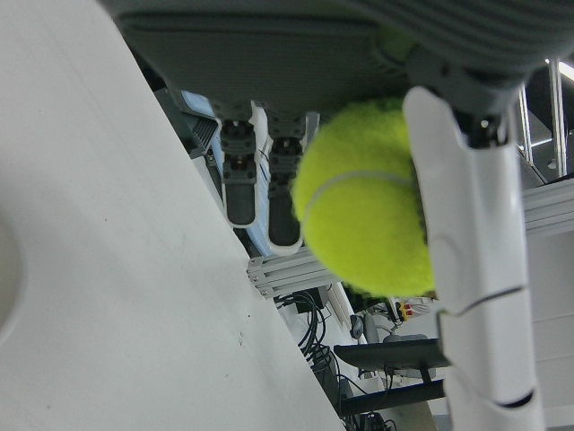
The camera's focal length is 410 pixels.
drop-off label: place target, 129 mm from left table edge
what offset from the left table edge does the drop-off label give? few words 129 mm
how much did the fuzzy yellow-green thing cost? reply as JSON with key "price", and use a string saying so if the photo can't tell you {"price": "can't tell from the photo"}
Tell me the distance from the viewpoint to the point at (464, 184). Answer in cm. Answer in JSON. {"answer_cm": 7.6}
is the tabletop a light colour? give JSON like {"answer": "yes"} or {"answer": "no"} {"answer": "yes"}
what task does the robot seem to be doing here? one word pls grasping
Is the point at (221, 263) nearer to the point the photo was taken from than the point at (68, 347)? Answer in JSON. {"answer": false}
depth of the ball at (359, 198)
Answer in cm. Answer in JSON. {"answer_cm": 9.7}
